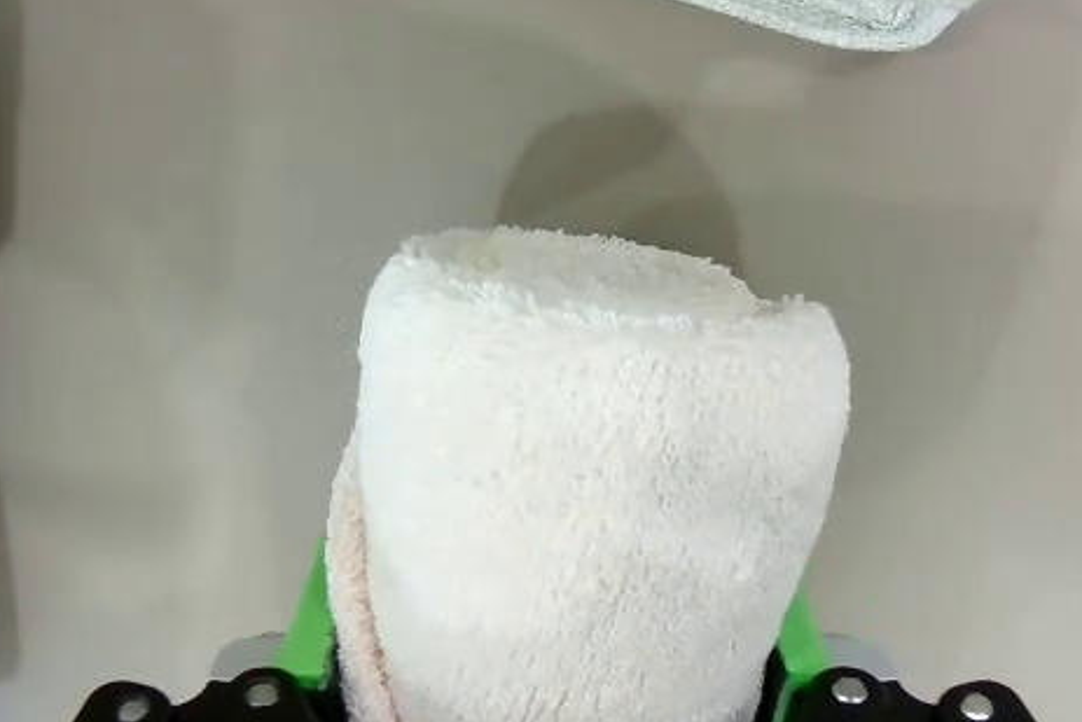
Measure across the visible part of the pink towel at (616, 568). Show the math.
Physical size ≈ 6.1 cm
Edges: (329, 517), (791, 600)
Size in the image = √((791 − 329)² + (600 − 517)²) = 469 px
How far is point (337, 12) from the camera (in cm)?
14.9
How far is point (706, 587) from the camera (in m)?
0.095
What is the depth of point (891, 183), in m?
0.151
